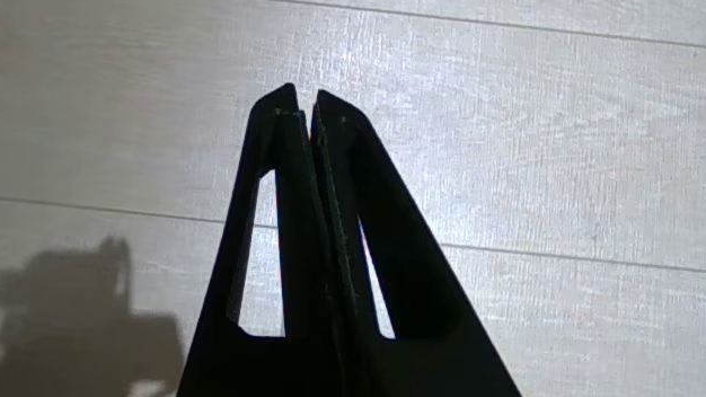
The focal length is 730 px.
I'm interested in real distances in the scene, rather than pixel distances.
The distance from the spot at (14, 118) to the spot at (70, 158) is 6.1 cm.
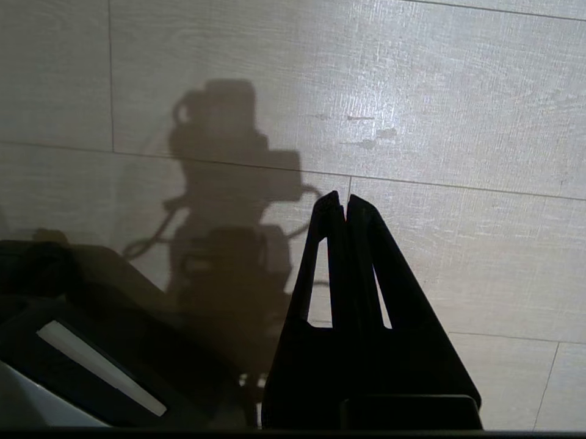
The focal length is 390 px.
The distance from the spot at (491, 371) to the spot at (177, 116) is 54.3 cm.
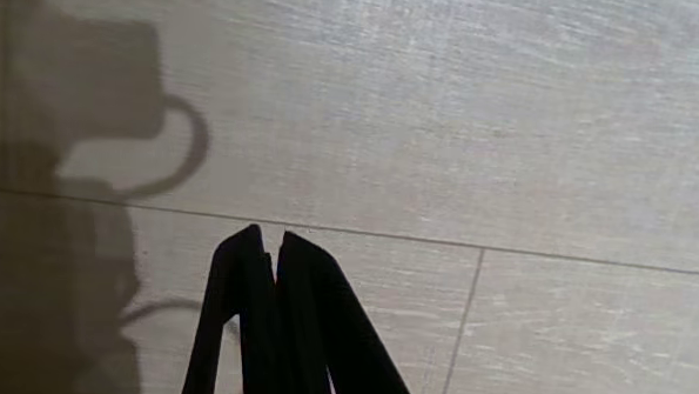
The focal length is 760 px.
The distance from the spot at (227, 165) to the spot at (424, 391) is 19.9 cm.
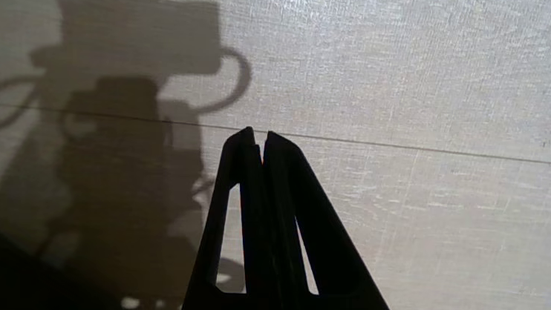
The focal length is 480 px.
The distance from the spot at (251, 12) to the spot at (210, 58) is 5.2 cm.
